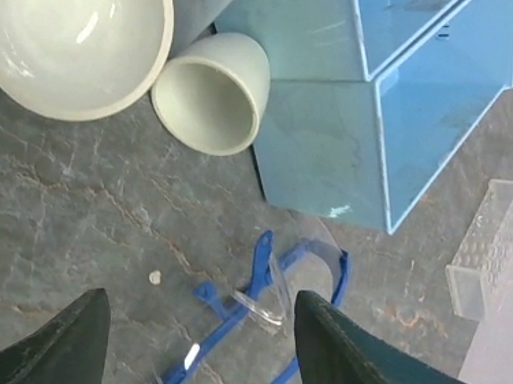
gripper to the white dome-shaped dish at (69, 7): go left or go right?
left

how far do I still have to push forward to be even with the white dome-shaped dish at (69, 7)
about 8.4 centimeters

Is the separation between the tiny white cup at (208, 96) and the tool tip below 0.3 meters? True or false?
true

